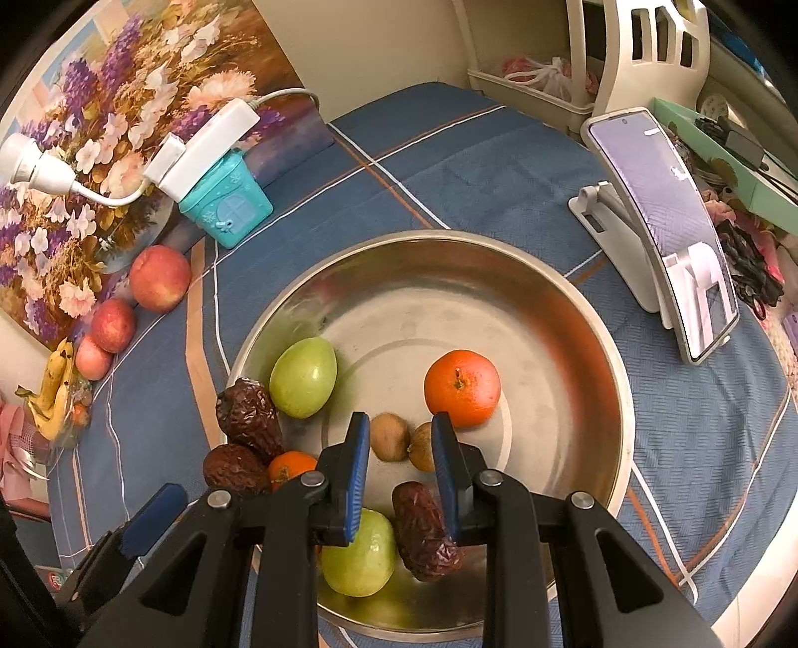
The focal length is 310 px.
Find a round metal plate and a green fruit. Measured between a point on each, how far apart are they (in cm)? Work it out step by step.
Round metal plate: at (394, 302), depth ≈ 19.7 cm
Green fruit: at (305, 372), depth ≈ 16.5 cm
Offset across the image ≈ 6.5 cm
Depth offset = 19.7 - 16.5 = 3.2 cm
Straight-line distance = √(offset across the image² + depth offset²) = √(6.5² + 3.2²) = 7.2 cm
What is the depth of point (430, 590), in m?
0.121
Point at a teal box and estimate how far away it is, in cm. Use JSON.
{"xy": [225, 203], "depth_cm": 24.2}
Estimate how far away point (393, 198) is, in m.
0.240
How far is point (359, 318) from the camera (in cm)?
20.0
